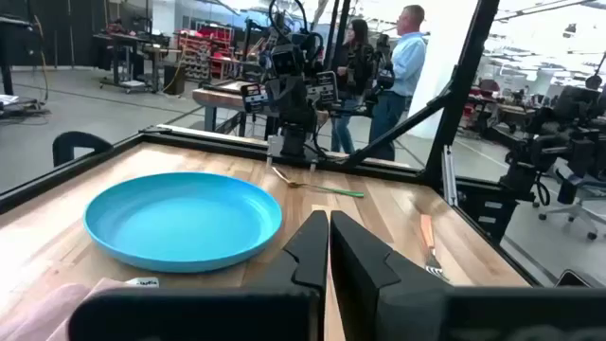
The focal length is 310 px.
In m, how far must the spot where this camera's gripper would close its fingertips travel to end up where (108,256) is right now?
0.349

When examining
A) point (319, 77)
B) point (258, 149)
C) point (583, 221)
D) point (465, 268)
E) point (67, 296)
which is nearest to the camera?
point (67, 296)

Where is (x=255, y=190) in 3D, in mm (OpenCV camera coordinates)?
(-84, 30, 515)

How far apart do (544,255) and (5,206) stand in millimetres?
2813

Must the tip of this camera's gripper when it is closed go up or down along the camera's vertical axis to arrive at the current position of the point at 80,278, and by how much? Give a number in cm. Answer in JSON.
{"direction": "down", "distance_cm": 9.0}

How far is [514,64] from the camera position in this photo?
4.058 metres

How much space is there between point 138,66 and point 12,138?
8.181 ft

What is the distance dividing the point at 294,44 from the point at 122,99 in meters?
4.532

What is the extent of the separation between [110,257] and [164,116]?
395.8 cm

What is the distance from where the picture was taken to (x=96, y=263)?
338mm

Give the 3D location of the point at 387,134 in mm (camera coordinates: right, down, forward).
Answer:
(195, -90, 727)

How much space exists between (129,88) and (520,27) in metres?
5.577

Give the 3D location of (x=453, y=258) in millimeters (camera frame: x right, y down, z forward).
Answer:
(225, 130, 465)

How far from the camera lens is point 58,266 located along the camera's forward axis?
32.5 centimetres

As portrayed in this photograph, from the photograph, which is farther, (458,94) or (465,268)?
(458,94)

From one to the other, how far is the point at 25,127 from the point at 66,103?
98.1cm

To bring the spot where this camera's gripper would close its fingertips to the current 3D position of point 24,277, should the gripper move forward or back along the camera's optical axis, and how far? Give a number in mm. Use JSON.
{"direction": "forward", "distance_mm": 197}

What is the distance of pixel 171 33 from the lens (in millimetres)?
4444

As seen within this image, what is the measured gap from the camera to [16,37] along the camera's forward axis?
340.0 centimetres

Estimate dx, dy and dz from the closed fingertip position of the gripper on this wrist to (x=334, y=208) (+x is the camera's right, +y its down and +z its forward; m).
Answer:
(0.044, 0.047, 0.460)

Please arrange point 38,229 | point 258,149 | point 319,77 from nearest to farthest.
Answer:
point 38,229, point 319,77, point 258,149

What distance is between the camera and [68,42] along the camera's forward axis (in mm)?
4064

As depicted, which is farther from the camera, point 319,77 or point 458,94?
point 458,94

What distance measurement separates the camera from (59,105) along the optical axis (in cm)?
354.8

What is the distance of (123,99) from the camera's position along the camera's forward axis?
168.10 inches

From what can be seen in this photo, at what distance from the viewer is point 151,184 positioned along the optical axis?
486 mm

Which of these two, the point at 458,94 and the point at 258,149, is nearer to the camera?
the point at 458,94
